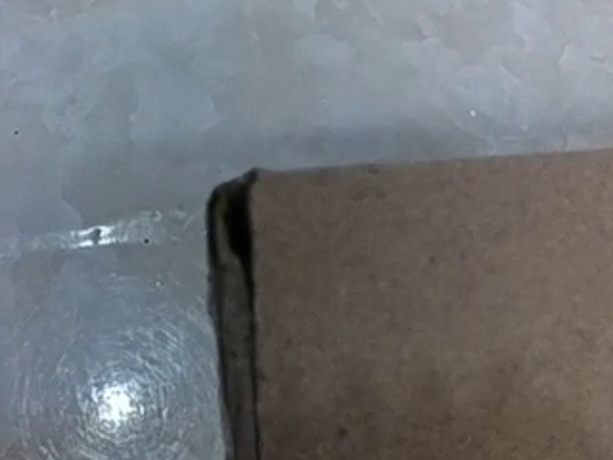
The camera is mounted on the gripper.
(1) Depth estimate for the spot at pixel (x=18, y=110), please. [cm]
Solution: Roughly 18.7 cm.
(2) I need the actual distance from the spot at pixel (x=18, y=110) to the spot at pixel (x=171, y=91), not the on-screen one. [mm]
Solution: roughly 47 mm
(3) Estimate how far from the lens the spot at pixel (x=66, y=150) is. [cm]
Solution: Maybe 18.4 cm.
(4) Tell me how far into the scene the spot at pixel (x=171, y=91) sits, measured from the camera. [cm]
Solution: Depth: 19.6 cm.
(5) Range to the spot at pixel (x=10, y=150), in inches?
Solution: It's 7.1 in away.
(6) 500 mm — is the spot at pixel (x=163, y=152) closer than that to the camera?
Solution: Yes
